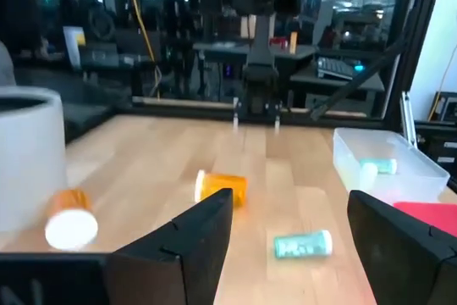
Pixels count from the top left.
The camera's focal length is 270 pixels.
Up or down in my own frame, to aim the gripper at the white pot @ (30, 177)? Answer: For pointing at the white pot @ (30, 177), the required vertical shift in the gripper's own frame is down.
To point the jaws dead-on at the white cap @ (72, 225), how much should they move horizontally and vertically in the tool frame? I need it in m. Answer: To center the white cap @ (72, 225) on the tool axis, the gripper moves 0.218 meters to the left and 0.113 meters down.
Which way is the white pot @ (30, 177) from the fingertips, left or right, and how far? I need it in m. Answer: 0.274 meters to the left to line up with the white pot @ (30, 177).
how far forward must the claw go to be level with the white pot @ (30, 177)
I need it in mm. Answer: About 177 millimeters along the axis.
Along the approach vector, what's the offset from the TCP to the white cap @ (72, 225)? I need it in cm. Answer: Close to 14.8 centimeters.
